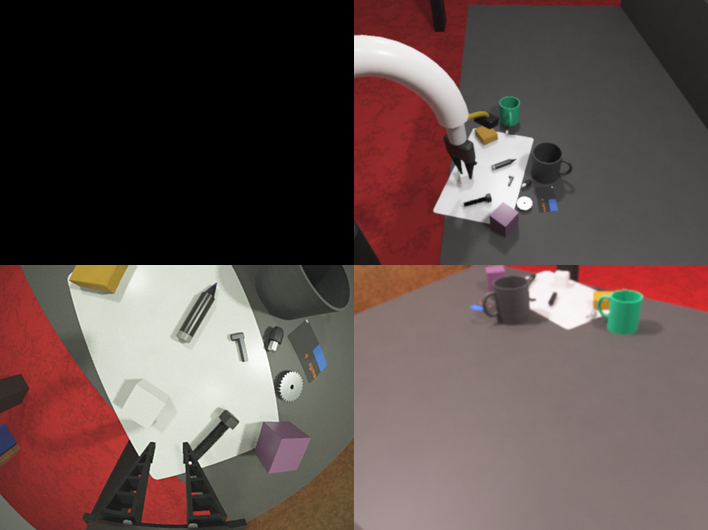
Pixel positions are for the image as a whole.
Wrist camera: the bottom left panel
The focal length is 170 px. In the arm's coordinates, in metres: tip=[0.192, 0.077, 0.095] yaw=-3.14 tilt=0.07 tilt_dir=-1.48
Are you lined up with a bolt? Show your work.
Bolt: pixel (216, 432)
Where the gripper would land: (171, 418)
Gap right in the picture ~ 0.057 m
Gap up in the picture ~ -0.012 m
Picture right, in the arm's axes = (cos(yaw), sin(yaw)) = (cos(-3.14), sin(-3.14)) = (-1.000, -0.002)
Picture up, in the arm's axes = (-sin(yaw), cos(yaw)) = (0.002, -1.000)
Move = gap right * picture right + gap up * picture up = 0.057 * (-1.000, -0.002) + (-0.012) * (0.002, -1.000) = (-0.057, 0.012) m
Goal = tip + move = (0.192, 0.077) + (-0.057, 0.012) = (0.135, 0.089) m
Length of the move = sqrt((-0.057)**2 + 0.012**2) = 0.058 m
Lined up (within 0.02 m)? 0.058 >= 0.02, so no
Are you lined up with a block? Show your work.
Block: pixel (144, 403)
Where the gripper would land: (171, 418)
Gap right in the picture ~ -0.027 m
Gap up in the picture ~ 0.033 m
Picture right, in the arm's axes = (cos(yaw), sin(yaw)) = (cos(-3.14), sin(-3.14)) = (-1.000, -0.002)
Picture up, in the arm's axes = (-sin(yaw), cos(yaw)) = (0.002, -1.000)
Move = gap right * picture right + gap up * picture up = -0.027 * (-1.000, -0.002) + 0.033 * (0.002, -1.000) = (0.027, -0.033) m
Goal = tip + move = (0.192, 0.077) + (0.027, -0.033) = (0.219, 0.044) m
Length of the move = sqrt(0.027**2 + (-0.033)**2) = 0.043 m
Lined up (within 0.02 m)? 0.043 >= 0.02, so no
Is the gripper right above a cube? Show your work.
Cube: pixel (281, 446)
Where the gripper would land: (171, 418)
Gap right in the picture ~ 0.135 m
Gap up in the picture ~ -0.018 m
Picture right, in the arm's axes = (cos(yaw), sin(yaw)) = (cos(-3.14), sin(-3.14)) = (-1.000, -0.002)
Picture up, in the arm's axes = (-sin(yaw), cos(yaw)) = (0.002, -1.000)
Move = gap right * picture right + gap up * picture up = 0.135 * (-1.000, -0.002) + (-0.018) * (0.002, -1.000) = (-0.135, 0.018) m
Goal = tip + move = (0.192, 0.077) + (-0.135, 0.018) = (0.057, 0.095) m
Length of the move = sqrt((-0.135)**2 + 0.018**2) = 0.136 m
Lined up (within 0.02 m)? 0.136 >= 0.02, so no
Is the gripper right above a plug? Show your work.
Plug: pixel (275, 338)
Where the gripper would land: (171, 418)
Gap right in the picture ~ 0.130 m
Gap up in the picture ~ 0.110 m
Picture right, in the arm's axes = (cos(yaw), sin(yaw)) = (cos(-3.14), sin(-3.14)) = (-1.000, -0.002)
Picture up, in the arm's axes = (-sin(yaw), cos(yaw)) = (0.002, -1.000)
Move = gap right * picture right + gap up * picture up = 0.130 * (-1.000, -0.002) + 0.110 * (0.002, -1.000) = (-0.130, -0.110) m
Goal = tip + move = (0.192, 0.077) + (-0.130, -0.110) = (0.062, -0.033) m
Length of the move = sqrt((-0.130)**2 + (-0.110)**2) = 0.170 m
Lined up (within 0.02 m)? 0.170 >= 0.02, so no
